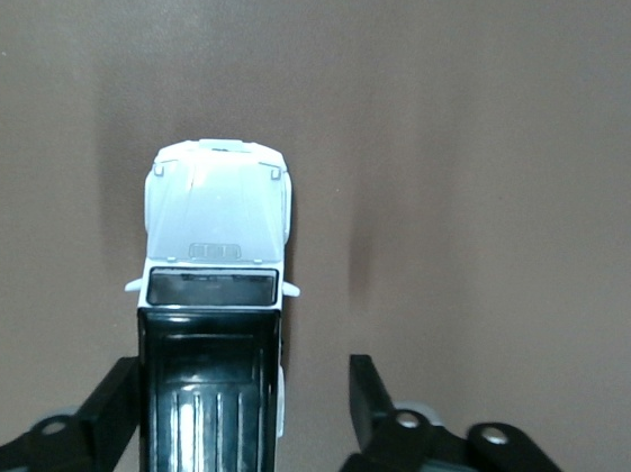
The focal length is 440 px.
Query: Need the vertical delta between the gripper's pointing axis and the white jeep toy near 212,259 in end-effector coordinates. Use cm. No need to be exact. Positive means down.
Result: -5
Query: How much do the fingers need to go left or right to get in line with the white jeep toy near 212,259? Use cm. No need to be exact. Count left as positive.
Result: +1
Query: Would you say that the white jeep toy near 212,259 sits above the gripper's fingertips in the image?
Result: yes
